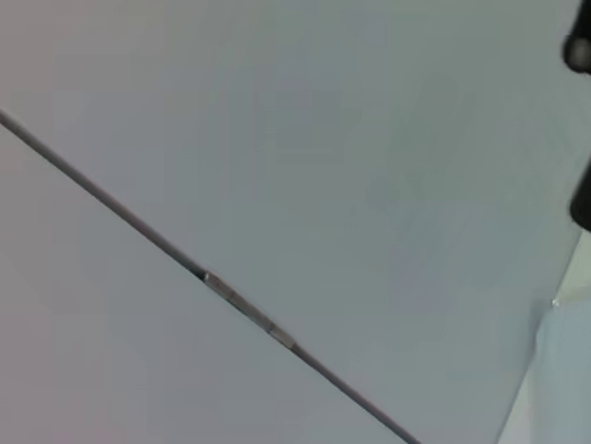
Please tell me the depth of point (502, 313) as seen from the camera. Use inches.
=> 17.9in
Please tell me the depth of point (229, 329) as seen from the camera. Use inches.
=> 14.7in
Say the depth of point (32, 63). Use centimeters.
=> 33.2cm
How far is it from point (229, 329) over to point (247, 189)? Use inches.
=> 1.9in
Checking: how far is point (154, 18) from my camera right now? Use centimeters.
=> 35.5cm
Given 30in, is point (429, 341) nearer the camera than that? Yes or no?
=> Yes
